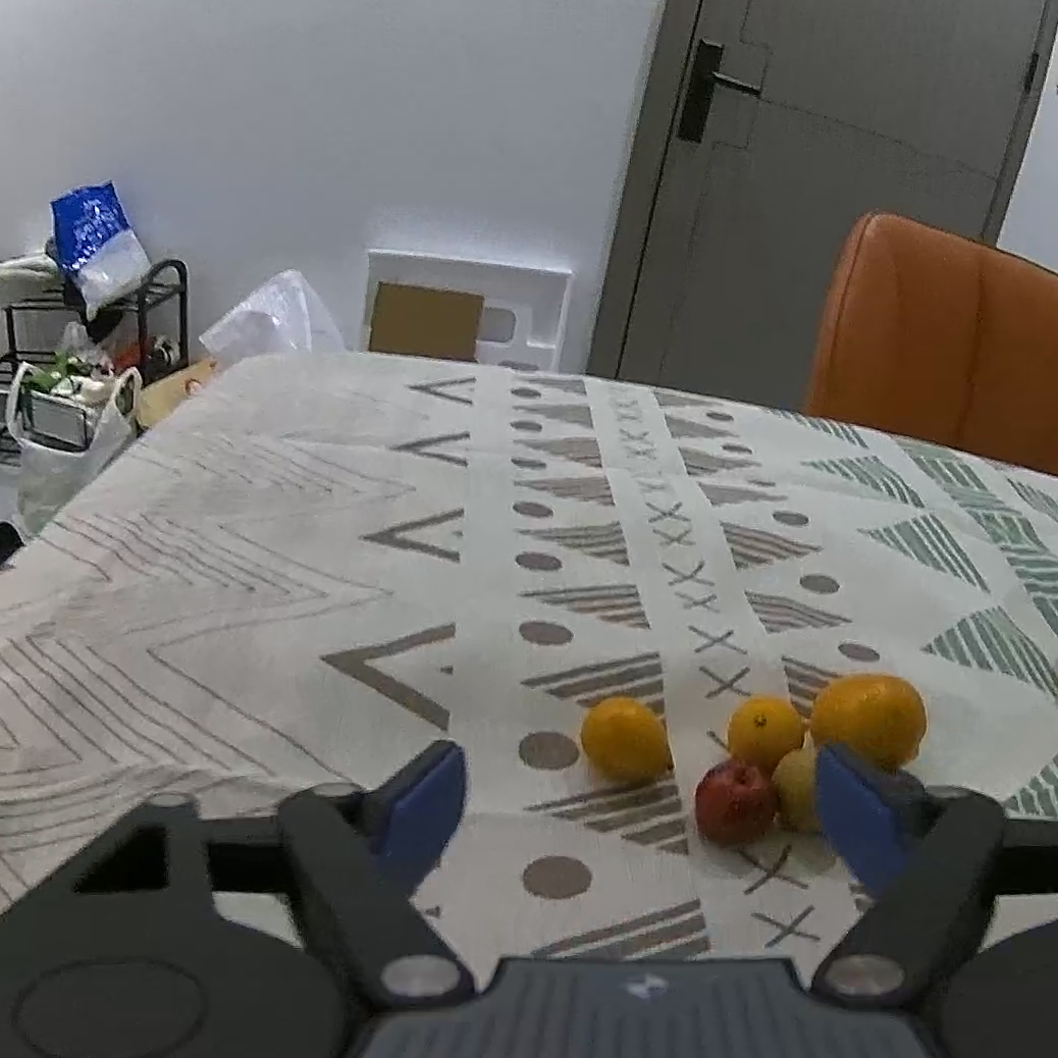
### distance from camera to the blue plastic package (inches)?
48.8 inches.

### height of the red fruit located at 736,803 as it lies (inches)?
It stands 0.6 inches high.

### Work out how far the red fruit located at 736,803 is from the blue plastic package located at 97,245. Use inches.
roughly 70.9 inches

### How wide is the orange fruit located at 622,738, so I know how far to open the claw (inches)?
It measures about 0.9 inches.

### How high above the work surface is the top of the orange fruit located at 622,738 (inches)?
It reaches 0.7 inches.

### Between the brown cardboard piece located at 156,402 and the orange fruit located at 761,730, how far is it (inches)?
approx 63.7 inches

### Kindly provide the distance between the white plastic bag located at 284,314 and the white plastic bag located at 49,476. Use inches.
Estimated: 24.4 inches.

